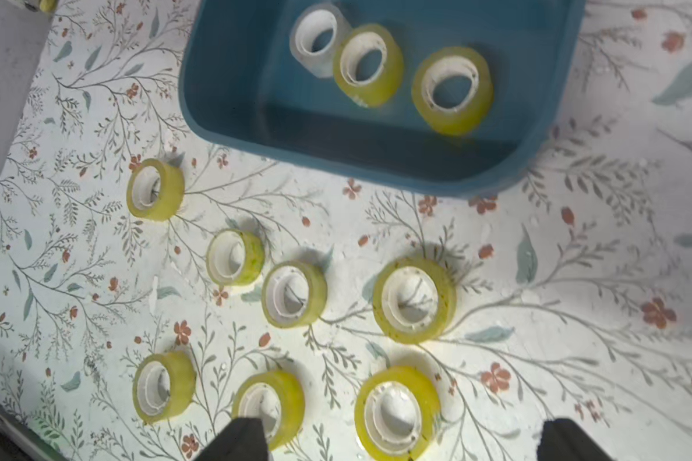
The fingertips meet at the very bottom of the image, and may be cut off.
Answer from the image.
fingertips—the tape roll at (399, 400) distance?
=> 154 millimetres
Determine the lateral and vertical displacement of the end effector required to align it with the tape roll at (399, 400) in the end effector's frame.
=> 2 millimetres left / 111 millimetres down
